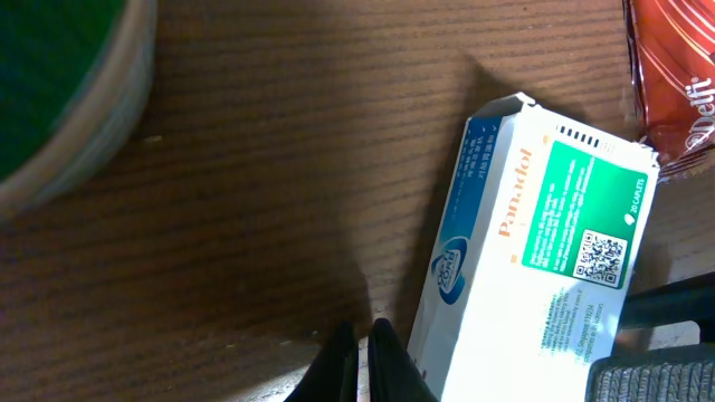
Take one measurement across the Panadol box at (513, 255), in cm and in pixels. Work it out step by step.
True span ≈ 5.6 cm
Opposite edges: (438, 235), (627, 285)
Apparent span = √((627 - 438)² + (285 - 235)²) = 196 px
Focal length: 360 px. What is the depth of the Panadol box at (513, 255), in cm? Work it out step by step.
Distance from the camera = focal length · true span / apparent span = 360 · 5.6 / 196 = 10.3 cm
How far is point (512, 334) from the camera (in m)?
0.09
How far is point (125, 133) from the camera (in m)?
0.07
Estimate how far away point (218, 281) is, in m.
0.09
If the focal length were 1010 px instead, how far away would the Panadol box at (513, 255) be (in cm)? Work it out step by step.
Distance from the camera = focal length · true span / apparent span = 1010 · 5.6 / 196 = 28.9 cm
